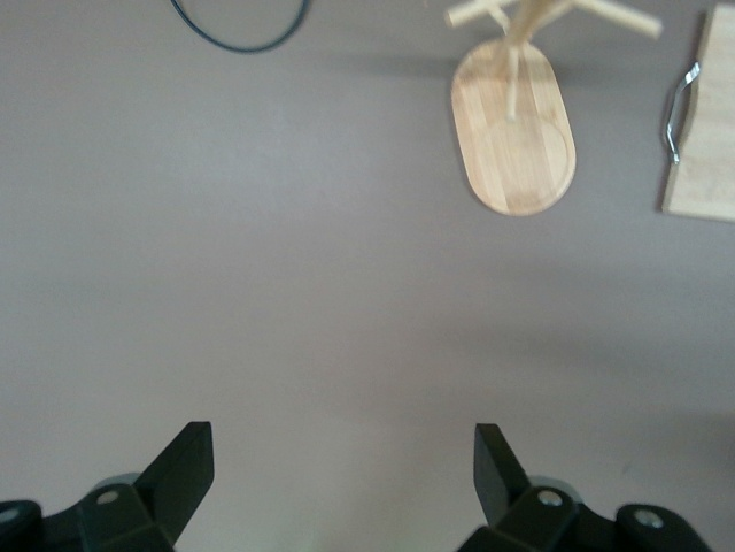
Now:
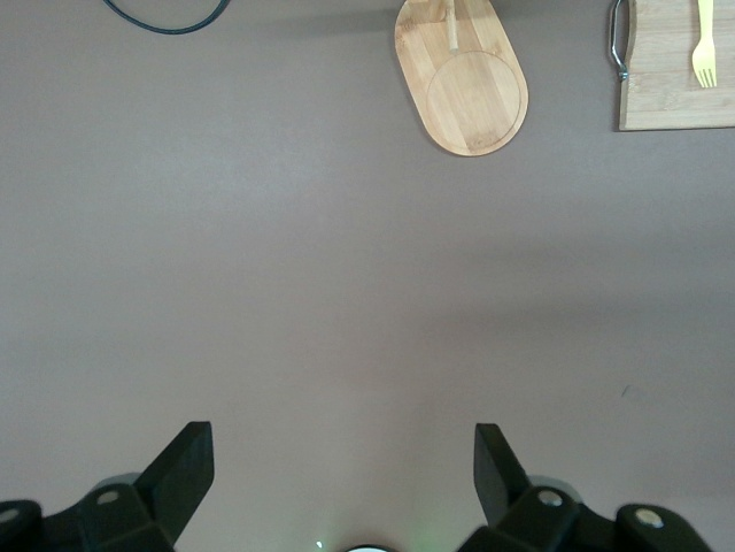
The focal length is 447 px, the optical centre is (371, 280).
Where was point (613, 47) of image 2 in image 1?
[669, 130]
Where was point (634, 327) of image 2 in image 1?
[645, 407]
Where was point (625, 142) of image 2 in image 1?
[666, 225]
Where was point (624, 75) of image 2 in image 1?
[675, 159]
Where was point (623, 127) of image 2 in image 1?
[666, 209]
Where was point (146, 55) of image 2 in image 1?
[209, 68]
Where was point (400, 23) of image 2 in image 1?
[460, 75]
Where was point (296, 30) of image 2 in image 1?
[357, 66]
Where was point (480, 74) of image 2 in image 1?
[531, 136]
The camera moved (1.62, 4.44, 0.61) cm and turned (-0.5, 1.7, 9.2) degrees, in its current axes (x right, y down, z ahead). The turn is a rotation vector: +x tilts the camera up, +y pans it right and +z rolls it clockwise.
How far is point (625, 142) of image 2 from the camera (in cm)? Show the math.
Match in image 1: (666, 225)
Lens distortion: small
Without the rotation = (666, 225) rotated by (0.5, -1.7, -9.2) degrees = (635, 177)
Disparity in y = 177 - 142 = 35 px
Pixels from centre = 177 - 280 = -103 px
Depth = (focal length * move down - pixels from centre * move ahead) / disparity = (447 * 4.44 - (-103) * 0.61) / 35 = (1984.68 - (-62.83)) / 35 = 2047.51 / 35 = 58.5 cm
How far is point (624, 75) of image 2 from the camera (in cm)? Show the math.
Match in image 1: (675, 159)
Lens distortion: small
Without the rotation = (675, 159) rotated by (0.5, -1.7, -9.2) degrees = (634, 112)
Disparity in y = 112 - 75 = 37 px
Pixels from centre = 112 - 280 = -168 px
Depth = (focal length * move down - pixels from centre * move ahead) / disparity = (447 * 4.44 - (-168) * 0.61) / 37 = (1984.68 - (-102.48)) / 37 = 2087.16 / 37 = 56.4 cm
